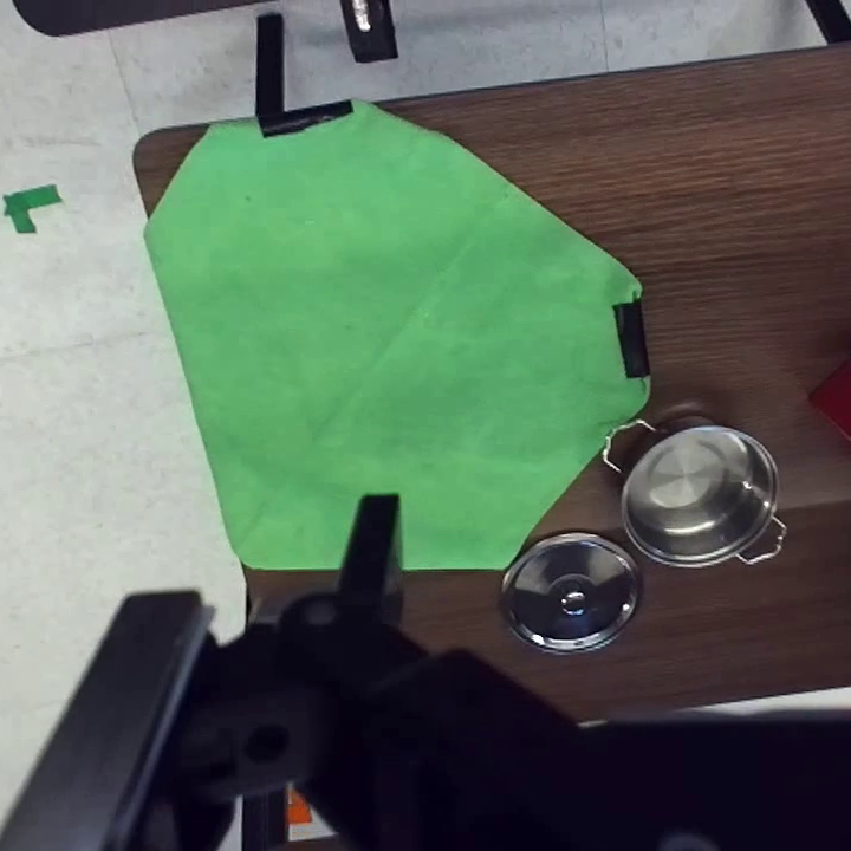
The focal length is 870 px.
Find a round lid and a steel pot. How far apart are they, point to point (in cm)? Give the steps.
Round lid: pixel (572, 595), depth ≈ 57.6 cm
Steel pot: pixel (697, 494), depth ≈ 54.8 cm
Gap in the image plane ≈ 10.3 cm
Depth gap = 57.6 - 54.8 = 2.8 cm
Straight-line distance = √(gap in the image plane² + depth gap²) = √(10.3² + 2.8²) = 10.7 cm
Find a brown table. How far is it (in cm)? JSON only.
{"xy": [837, 155], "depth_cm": 46.9}
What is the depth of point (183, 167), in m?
0.45
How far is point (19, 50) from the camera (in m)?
1.03
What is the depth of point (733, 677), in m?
0.62
